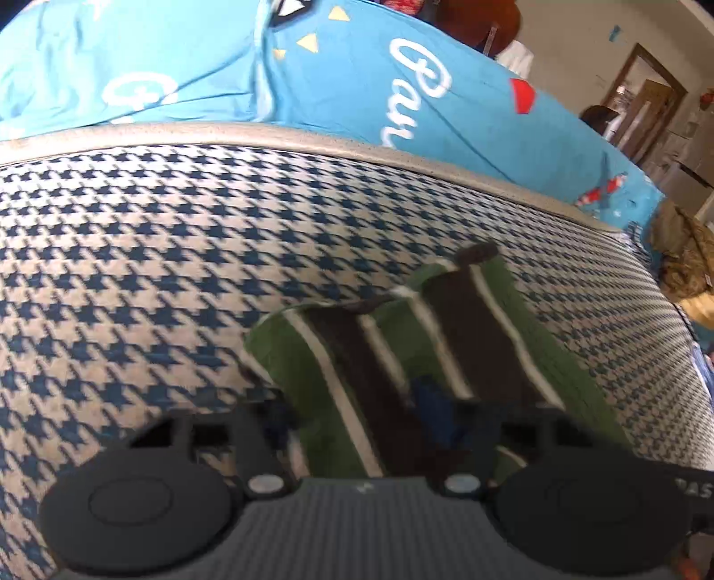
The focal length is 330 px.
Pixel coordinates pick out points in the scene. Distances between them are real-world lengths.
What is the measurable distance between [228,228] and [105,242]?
3.40 inches

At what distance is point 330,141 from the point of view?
304 mm

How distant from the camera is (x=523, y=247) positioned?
0.33 metres

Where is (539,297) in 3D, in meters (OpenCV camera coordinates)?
(0.170, -0.009, 0.291)

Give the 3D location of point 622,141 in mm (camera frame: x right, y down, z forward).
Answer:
(2567, -1650, 2235)

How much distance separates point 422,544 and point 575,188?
62.8cm

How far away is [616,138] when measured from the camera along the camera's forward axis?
2.28 meters

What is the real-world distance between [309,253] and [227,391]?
0.350 feet

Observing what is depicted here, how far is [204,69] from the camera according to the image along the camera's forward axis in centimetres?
22.6

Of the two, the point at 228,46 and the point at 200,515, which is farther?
the point at 228,46

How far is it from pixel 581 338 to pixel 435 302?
0.717 feet

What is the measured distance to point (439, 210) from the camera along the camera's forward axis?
0.31 metres

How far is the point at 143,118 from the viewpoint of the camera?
23.0 cm

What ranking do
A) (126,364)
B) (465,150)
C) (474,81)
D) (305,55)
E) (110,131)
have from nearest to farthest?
(126,364) → (110,131) → (305,55) → (474,81) → (465,150)

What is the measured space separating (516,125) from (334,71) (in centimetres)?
26.1

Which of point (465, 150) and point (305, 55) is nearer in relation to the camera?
point (305, 55)

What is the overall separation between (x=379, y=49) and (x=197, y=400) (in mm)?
354

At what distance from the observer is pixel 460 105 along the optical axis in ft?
1.11

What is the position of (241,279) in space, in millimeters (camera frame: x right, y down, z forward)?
(-72, -16, 185)

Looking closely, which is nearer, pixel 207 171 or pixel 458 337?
pixel 458 337

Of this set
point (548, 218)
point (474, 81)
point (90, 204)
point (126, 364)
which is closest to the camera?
point (126, 364)

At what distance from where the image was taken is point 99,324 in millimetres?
135

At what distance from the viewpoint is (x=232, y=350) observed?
0.522 ft
